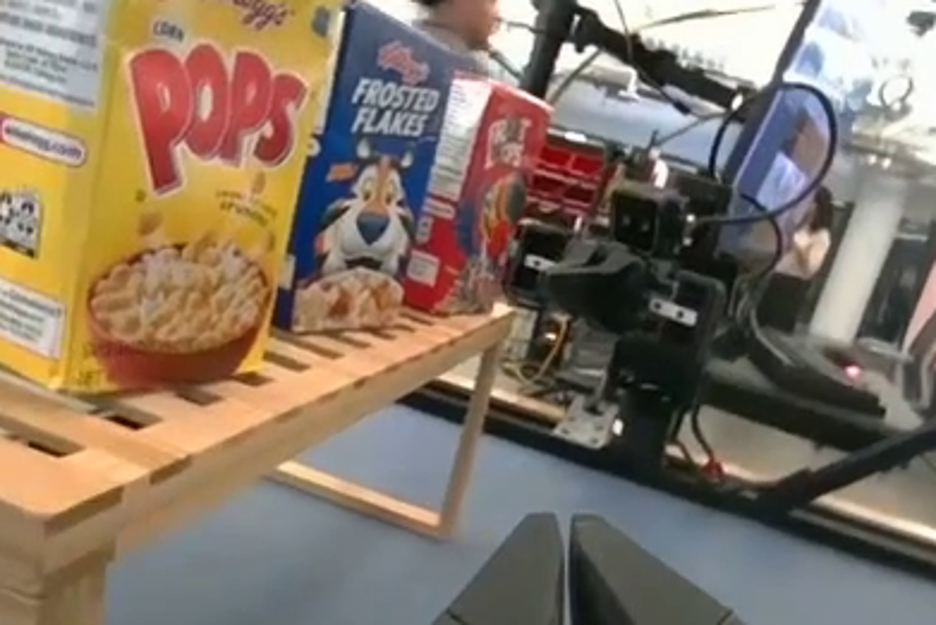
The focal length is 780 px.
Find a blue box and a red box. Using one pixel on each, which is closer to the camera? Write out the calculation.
Blue box: pixel (396, 68), depth ≈ 29.1 cm
Red box: pixel (496, 116), depth ≈ 38.8 cm
Comparison: 29.1 < 38.8
Closer: blue box
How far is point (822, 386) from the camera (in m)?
1.11
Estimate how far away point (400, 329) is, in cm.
36.0
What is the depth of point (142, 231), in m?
0.18
